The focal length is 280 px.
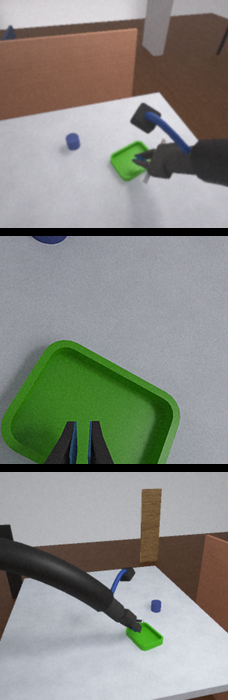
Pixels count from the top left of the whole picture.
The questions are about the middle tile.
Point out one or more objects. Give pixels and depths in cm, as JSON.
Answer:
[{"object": "tray", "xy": [84, 399], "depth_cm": 22.0}]

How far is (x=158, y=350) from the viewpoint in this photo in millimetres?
258

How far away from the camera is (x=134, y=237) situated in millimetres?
298

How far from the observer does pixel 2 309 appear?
0.754 ft

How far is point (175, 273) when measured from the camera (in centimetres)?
29.7

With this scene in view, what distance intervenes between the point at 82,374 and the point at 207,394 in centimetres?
11.6

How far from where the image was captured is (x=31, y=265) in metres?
0.252

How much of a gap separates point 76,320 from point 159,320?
0.081m

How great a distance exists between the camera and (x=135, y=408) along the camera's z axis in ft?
0.752

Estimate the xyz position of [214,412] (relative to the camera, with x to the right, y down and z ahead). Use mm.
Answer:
(89, 56, 251)

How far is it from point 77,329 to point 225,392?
14.8 cm

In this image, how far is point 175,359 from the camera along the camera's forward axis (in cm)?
26.0

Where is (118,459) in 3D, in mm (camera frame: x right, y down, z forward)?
(3, 82, 211)

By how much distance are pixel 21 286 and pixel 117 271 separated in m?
0.094

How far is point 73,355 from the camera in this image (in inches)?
8.97
